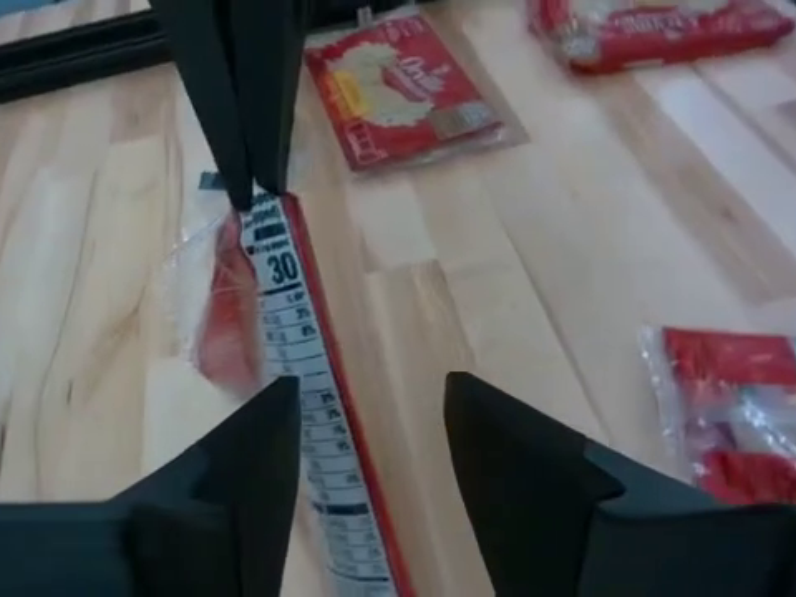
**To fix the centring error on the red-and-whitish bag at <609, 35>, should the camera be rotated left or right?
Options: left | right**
right

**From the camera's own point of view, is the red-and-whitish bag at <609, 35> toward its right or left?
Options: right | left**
right

